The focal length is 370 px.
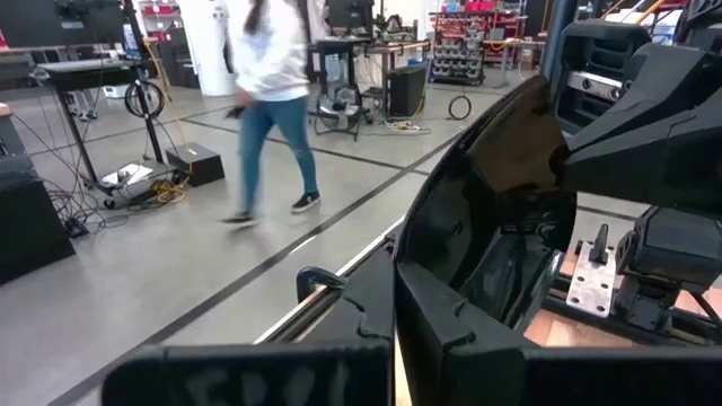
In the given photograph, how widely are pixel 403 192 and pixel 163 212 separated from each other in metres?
1.817

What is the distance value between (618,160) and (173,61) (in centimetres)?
674.2

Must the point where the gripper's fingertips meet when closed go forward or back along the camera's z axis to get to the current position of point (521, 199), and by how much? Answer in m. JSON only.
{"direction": "forward", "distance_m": 0.031}

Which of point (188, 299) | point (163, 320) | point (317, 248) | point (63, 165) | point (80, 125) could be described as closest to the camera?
point (163, 320)

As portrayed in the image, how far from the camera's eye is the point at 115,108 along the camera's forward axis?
5.028m

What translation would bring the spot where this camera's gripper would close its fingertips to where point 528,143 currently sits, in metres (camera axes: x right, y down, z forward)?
(0.048, -0.041, 0.019)

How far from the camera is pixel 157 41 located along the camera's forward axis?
510.4cm

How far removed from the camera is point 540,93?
0.396 feet

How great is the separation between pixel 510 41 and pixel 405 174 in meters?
3.408

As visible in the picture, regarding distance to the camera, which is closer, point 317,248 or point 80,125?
point 317,248

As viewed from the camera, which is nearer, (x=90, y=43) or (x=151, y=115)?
(x=90, y=43)

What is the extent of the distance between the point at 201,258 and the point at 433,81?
4741 mm

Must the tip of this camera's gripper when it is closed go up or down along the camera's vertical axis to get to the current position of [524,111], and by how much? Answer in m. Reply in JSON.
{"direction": "up", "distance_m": 0.051}

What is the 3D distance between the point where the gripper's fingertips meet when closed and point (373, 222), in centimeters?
236.8

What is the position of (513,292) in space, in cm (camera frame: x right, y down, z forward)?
(6.3, 3.6, 15.3)

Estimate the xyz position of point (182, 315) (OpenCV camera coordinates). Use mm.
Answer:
(-877, 526, 1751)

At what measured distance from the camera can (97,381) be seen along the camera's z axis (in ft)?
4.692

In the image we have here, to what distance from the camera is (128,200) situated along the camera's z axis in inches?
109.73

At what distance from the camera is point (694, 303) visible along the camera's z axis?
0.485 meters

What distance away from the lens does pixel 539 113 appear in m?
0.124

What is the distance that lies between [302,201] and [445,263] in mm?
2572

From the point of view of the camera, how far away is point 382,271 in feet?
0.301

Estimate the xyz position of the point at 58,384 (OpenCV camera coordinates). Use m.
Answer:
(-1.210, 0.703, 1.431)

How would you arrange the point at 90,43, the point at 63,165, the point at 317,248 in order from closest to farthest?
the point at 317,248 → the point at 90,43 → the point at 63,165

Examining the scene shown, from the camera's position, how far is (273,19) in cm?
178.8

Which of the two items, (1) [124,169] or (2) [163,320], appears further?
(1) [124,169]

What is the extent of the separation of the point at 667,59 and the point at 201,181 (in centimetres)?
333.4
